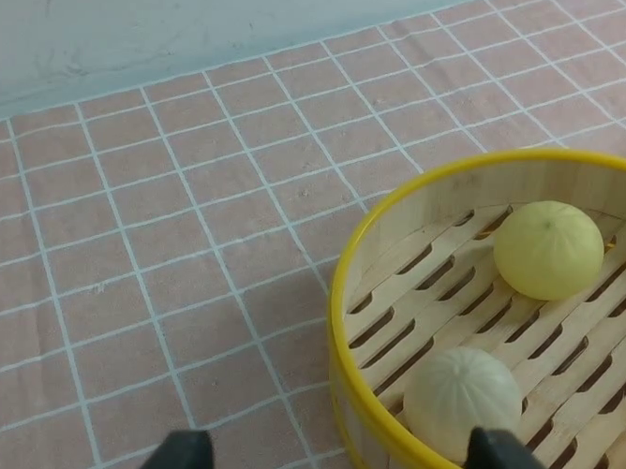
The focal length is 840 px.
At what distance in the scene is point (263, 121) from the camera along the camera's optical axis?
60.7 centimetres

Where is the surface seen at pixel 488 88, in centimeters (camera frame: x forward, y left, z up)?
(63.1, -13.0, 10.8)

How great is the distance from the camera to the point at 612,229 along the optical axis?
0.477 metres

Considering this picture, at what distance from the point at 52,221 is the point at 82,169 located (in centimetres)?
5.1

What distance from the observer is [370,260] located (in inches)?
18.05

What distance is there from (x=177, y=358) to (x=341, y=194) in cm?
16.0

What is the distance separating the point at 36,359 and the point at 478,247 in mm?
252

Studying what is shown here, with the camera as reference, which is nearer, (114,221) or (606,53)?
(114,221)

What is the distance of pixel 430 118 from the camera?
606 mm

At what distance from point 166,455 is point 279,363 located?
353 millimetres

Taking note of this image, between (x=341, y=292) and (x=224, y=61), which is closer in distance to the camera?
(x=341, y=292)

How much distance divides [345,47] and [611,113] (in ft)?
0.678

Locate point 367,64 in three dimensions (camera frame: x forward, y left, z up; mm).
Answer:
(657, -42, 131)

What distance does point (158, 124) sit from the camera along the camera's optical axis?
60.8 centimetres

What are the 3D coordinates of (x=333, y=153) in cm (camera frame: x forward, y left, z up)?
(58.0, -1.4, 5.6)

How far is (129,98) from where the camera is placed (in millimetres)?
629

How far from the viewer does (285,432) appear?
1.390 feet

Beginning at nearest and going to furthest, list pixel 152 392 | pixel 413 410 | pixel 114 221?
pixel 413 410 < pixel 152 392 < pixel 114 221

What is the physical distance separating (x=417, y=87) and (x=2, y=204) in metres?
0.305

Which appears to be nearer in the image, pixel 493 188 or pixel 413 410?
pixel 413 410

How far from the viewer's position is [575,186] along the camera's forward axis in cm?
48.0

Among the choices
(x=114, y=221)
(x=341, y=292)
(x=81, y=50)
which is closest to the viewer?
(x=341, y=292)

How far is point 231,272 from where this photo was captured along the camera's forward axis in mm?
502
